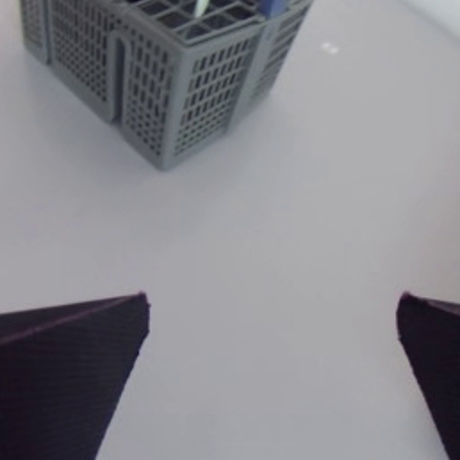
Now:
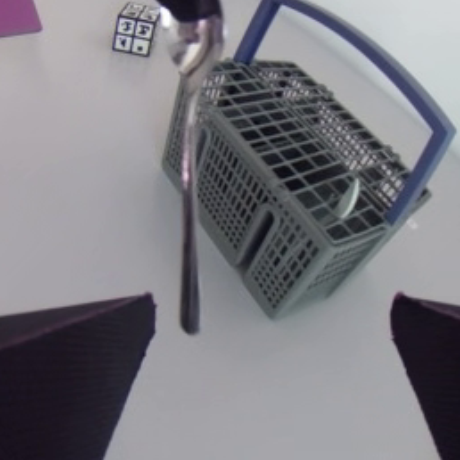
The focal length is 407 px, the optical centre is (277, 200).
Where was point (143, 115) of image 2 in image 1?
[13, 2]
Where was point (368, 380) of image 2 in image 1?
[290, 223]
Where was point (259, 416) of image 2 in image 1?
[159, 285]
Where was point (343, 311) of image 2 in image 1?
[249, 147]
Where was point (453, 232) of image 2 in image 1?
[379, 55]
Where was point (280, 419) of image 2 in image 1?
[186, 285]
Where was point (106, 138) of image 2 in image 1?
out of view
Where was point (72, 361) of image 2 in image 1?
on the gripper
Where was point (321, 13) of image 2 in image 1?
out of view
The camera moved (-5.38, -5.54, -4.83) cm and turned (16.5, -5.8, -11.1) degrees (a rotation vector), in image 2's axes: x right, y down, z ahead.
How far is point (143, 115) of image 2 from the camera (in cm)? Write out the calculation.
Same point in image 1: (13, 2)
Lens distortion: too large to triangulate
Depth by eye ≈ 47.4 cm
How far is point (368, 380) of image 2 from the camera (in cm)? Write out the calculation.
Same point in image 1: (290, 223)
Lens distortion: too large to triangulate
Depth by eye ≈ 33.7 cm
